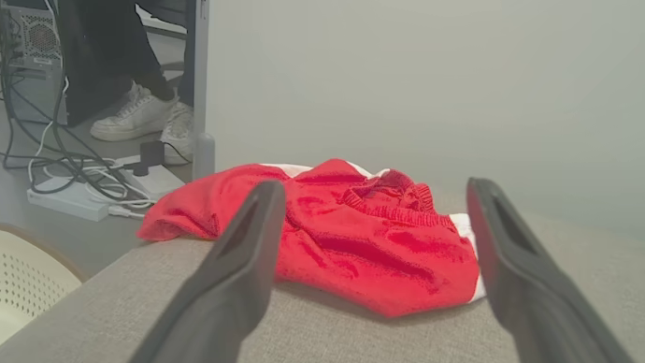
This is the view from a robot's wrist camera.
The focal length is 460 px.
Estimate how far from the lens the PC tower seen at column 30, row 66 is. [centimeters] Roughly 152.2 centimetres.
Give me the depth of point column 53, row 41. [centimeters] Roughly 144.3 centimetres.
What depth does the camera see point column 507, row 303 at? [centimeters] Roughly 7.9 centimetres.
